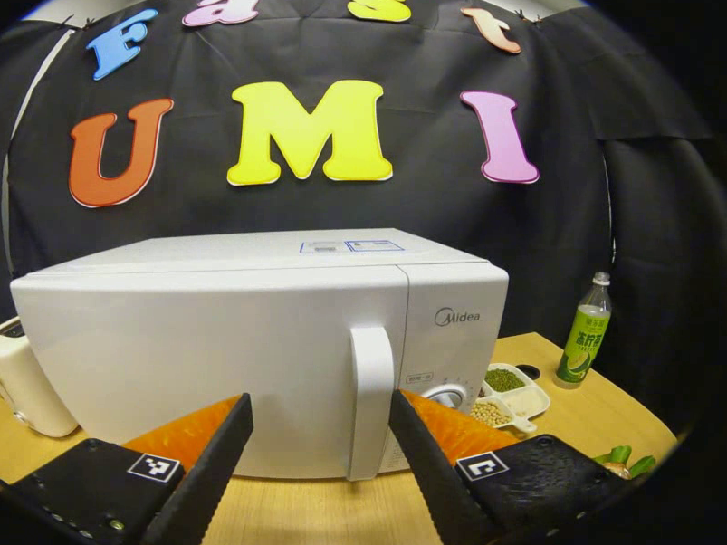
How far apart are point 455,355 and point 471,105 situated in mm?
714

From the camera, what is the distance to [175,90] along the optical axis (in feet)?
1.435

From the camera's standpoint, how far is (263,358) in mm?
154

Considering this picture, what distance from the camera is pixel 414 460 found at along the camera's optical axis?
0.101 m

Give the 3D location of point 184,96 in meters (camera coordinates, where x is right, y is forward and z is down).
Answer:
(-0.390, 0.449, -0.468)

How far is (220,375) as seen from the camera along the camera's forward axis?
0.499 ft

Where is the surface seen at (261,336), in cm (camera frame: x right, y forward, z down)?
(-5.6, 15.0, 4.1)

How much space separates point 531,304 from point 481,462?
68.3 cm

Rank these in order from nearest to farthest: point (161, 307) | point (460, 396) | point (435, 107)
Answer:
point (161, 307)
point (460, 396)
point (435, 107)

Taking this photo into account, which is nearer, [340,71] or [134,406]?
[134,406]

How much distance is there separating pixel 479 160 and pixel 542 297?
1.330ft

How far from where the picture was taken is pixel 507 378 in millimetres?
374

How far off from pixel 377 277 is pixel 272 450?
0.172 meters

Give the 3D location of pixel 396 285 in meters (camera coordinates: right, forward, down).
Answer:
(0.018, 0.157, 0.008)

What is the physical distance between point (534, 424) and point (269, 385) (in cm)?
34.4

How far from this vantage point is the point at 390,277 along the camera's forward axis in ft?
0.517

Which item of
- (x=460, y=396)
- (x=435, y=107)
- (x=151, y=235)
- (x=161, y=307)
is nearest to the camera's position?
(x=161, y=307)

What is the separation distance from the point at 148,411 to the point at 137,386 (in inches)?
1.16

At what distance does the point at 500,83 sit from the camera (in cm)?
57.3

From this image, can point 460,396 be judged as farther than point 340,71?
No

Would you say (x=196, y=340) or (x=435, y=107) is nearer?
(x=196, y=340)

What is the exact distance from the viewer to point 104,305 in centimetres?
12.6

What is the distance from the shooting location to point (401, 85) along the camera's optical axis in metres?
0.566
